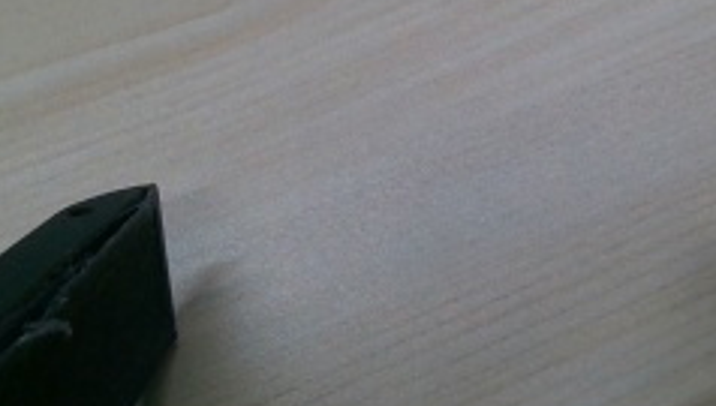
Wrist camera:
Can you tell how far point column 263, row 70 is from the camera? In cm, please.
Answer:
12.1 centimeters
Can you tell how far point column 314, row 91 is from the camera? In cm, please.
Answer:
11.8 centimeters
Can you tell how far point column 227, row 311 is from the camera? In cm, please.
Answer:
10.4 centimeters
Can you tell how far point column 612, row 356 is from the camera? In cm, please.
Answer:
9.5 centimeters
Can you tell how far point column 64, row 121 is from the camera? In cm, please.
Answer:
12.1 centimeters
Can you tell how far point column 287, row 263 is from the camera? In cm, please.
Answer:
10.6 centimeters
